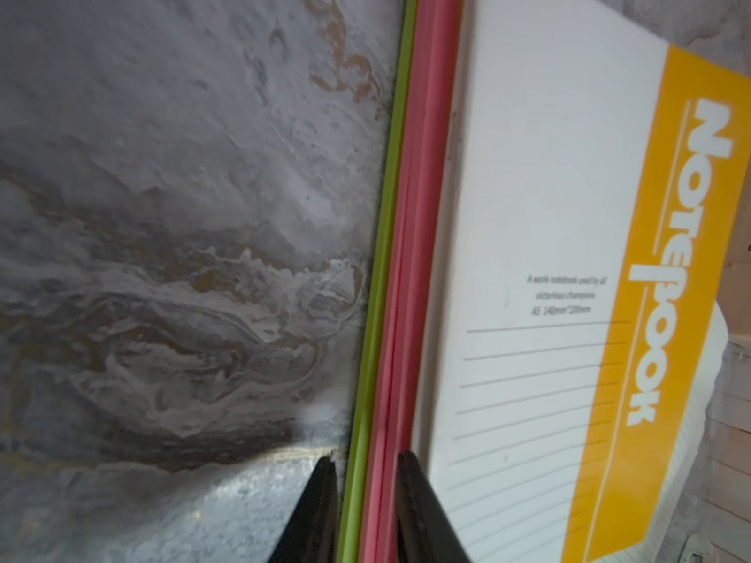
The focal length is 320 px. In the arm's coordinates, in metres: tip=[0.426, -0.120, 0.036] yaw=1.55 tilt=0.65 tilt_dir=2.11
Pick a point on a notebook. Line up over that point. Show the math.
Notebook: at (601, 135)
Where the gripper would land: (338, 434)
Gap right in the picture ≈ 0.079 m
Gap up in the picture ≈ 0.096 m
Picture right, in the arm's axes = (cos(yaw), sin(yaw)) = (cos(1.55), sin(1.55)) = (0.021, 1.000)
Picture up, in the arm's axes = (-sin(yaw), cos(yaw)) = (-1.000, 0.021)
Move = gap right × picture right + gap up × picture up = 0.079 × (0.021, 1.000) + 0.096 × (-1.000, 0.021) = (-0.094, 0.081) m
New position = tip + move = (0.426, -0.120) + (-0.094, 0.081) = (0.332, -0.039) m
Length of the move = √((-0.094)² + 0.081²) = 0.124 m
Lined up before moving (within 0.02 m)? 0.124 ≥ 0.02, so no
